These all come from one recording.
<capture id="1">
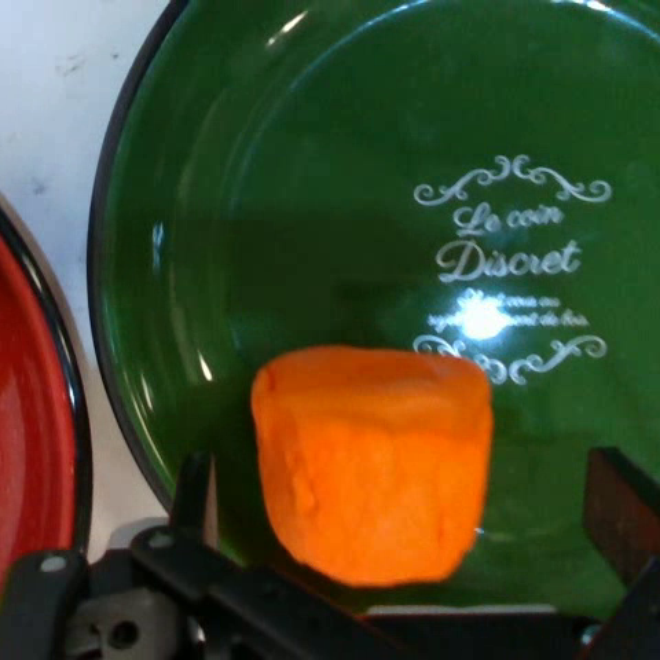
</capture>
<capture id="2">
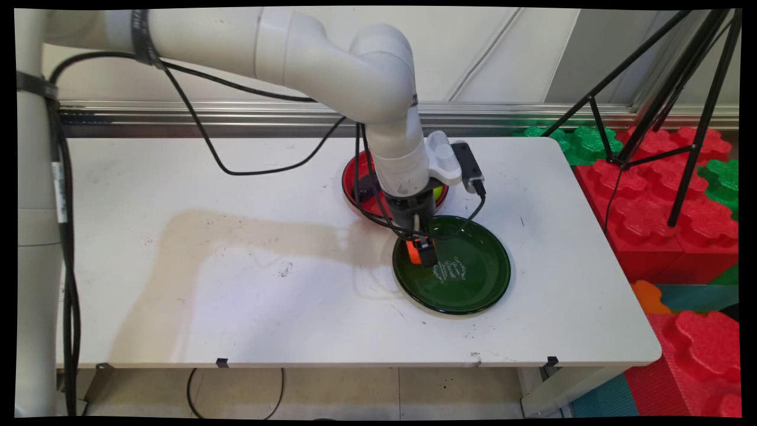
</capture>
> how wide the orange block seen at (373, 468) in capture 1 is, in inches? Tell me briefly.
2.2 inches
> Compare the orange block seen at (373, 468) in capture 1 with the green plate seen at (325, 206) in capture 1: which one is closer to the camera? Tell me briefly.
The orange block is the nearer one.
